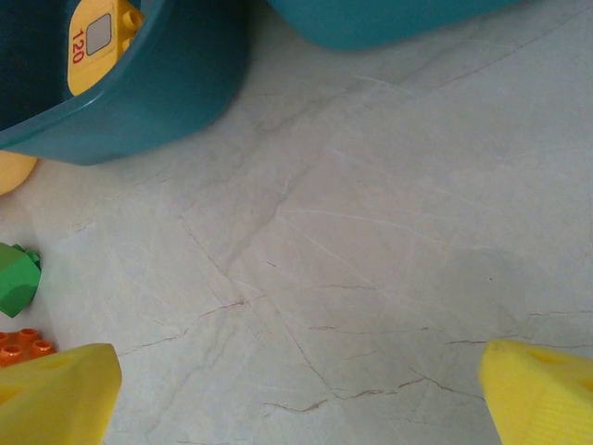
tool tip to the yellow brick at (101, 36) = 19 cm
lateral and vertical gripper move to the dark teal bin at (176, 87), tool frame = 5 cm left, 6 cm up
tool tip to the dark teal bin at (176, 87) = 12 cm
